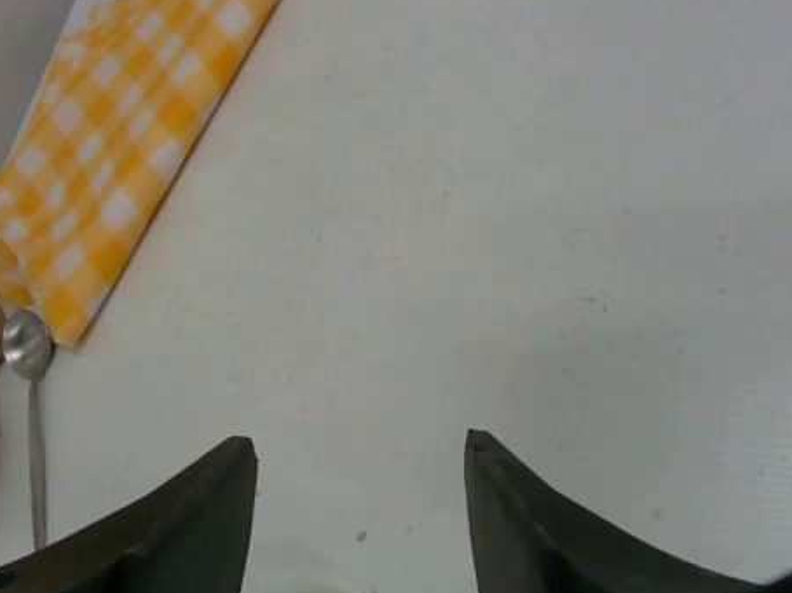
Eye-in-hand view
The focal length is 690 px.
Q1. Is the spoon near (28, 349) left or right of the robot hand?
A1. Left, judging by the image.

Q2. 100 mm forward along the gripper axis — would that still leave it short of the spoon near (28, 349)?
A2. Yes.

